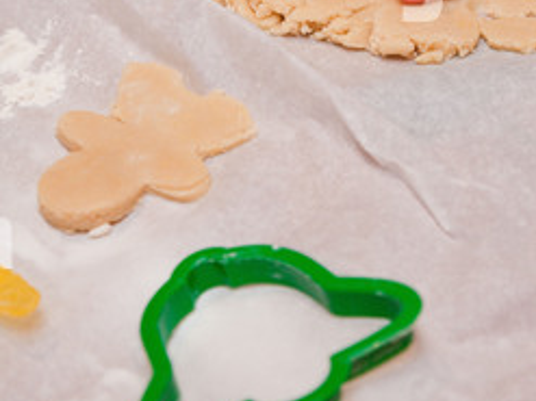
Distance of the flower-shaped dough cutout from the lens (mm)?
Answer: ~695 millimetres
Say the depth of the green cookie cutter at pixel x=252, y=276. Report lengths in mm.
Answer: ~650 millimetres
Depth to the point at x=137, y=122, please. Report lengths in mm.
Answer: ~705 millimetres
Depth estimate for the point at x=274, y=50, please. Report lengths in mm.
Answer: ~721 millimetres
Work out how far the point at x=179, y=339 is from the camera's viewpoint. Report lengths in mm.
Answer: ~642 millimetres
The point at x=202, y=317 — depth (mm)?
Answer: ~648 millimetres
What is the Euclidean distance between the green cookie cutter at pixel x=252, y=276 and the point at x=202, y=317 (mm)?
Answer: ~24 millimetres
